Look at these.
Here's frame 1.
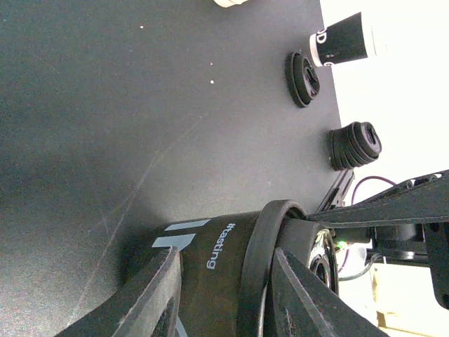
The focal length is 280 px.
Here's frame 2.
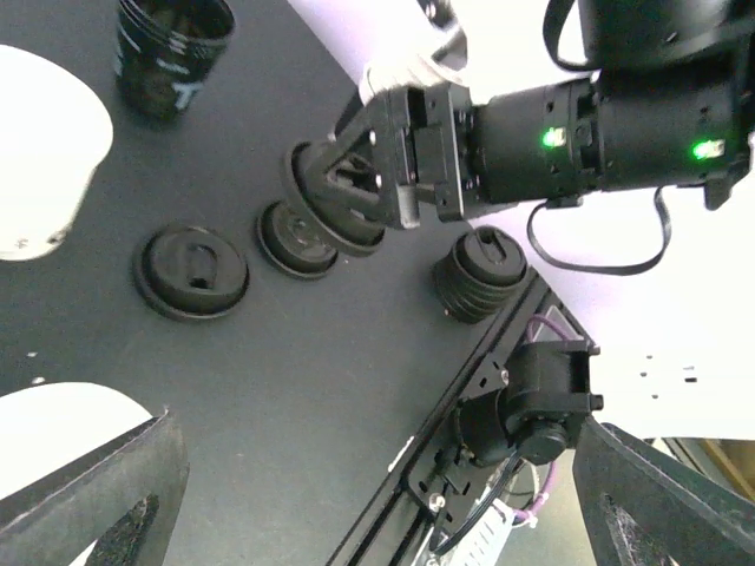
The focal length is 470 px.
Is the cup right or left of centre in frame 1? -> Right
